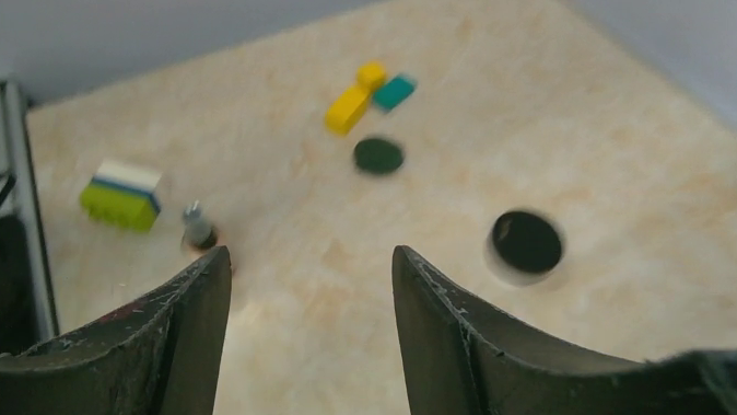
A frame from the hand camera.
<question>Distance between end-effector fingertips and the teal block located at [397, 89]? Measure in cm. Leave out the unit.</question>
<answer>42.0</answer>
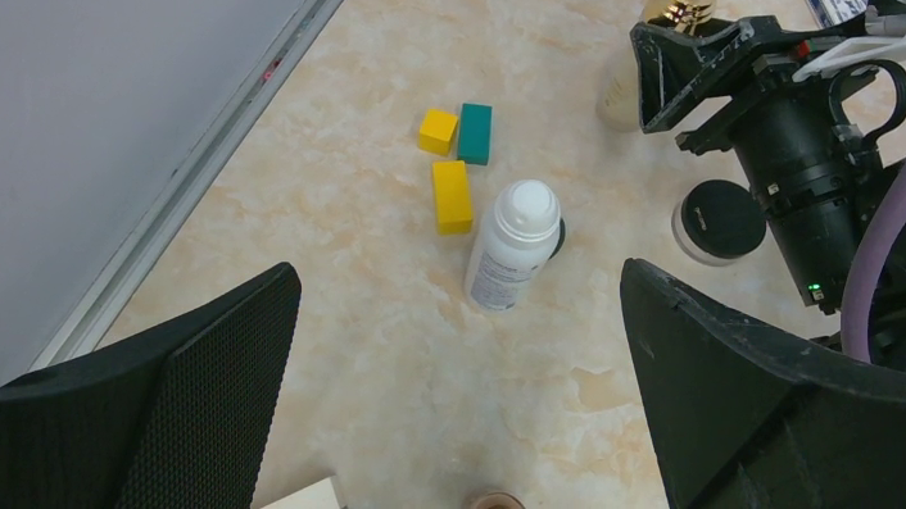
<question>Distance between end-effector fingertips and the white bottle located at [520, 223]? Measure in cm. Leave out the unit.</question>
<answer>12.3</answer>
